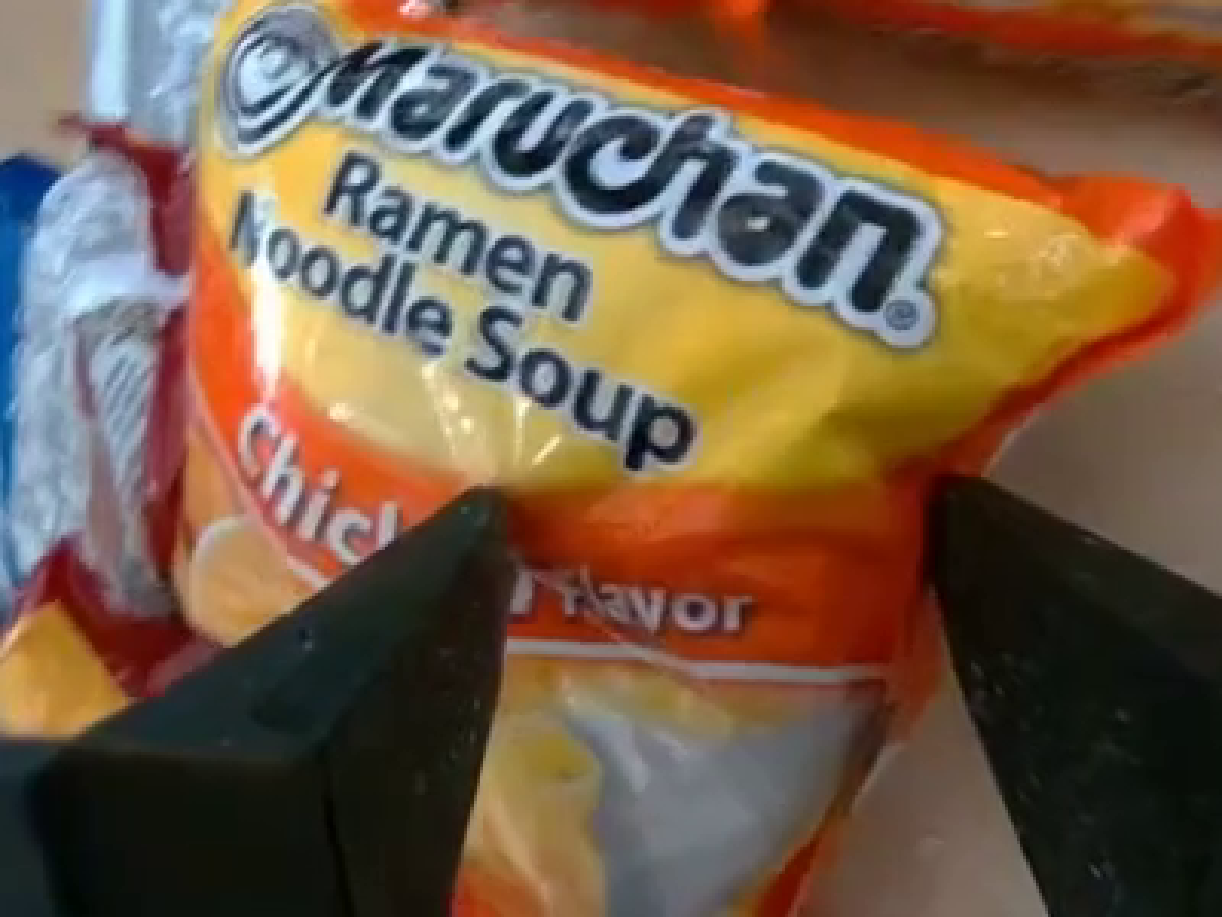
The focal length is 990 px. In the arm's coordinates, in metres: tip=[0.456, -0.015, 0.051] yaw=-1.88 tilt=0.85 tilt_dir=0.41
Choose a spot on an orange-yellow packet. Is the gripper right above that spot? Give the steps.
Orange-yellow packet: pixel (630, 429)
Spot straight below the gripper: (722, 536)
Offset right in the picture: about 0.000 m
Offset up in the picture: about 0.009 m
Picture right, in the arm's axes = (cos(yaw), sin(yaw)) = (cos(-1.88), sin(-1.88)) = (-0.304, -0.953)
Picture up, in the arm's axes = (-sin(yaw), cos(yaw)) = (0.953, -0.304)
Move = offset right * picture right + offset up * picture up = 0.000 * (-0.304, -0.953) + 0.009 * (0.953, -0.304) = (0.009, -0.003) m
Goal = tip + move = (0.456, -0.015) + (0.009, -0.003) = (0.465, -0.018) m
Length of the move = sqrt(0.009^2 + (-0.003)^2) = 0.009 m
Lined up (within 0.02 m)? 0.009 < 0.02, so yes
